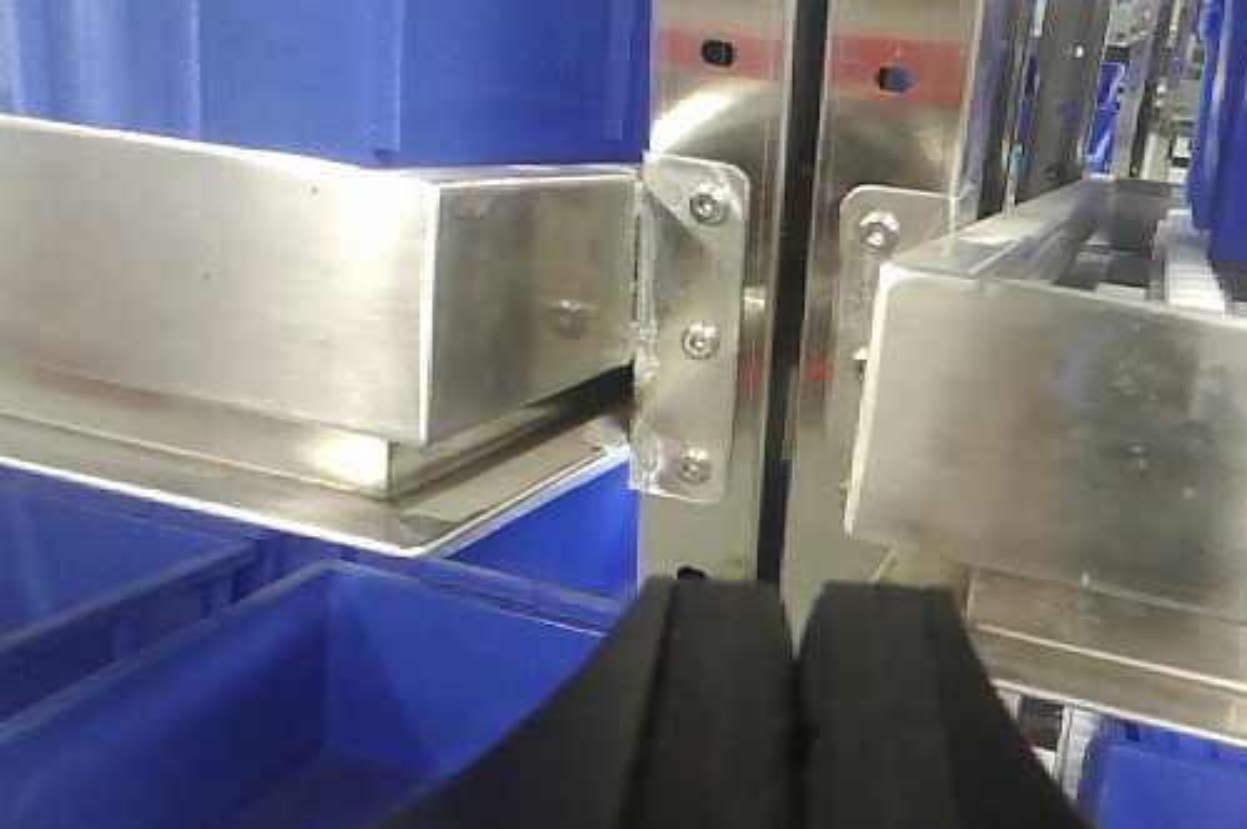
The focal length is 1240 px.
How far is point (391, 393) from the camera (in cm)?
32.0
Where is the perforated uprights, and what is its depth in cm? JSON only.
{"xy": [750, 161], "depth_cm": 39.3}
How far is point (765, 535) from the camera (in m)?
0.446
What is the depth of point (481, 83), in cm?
48.7
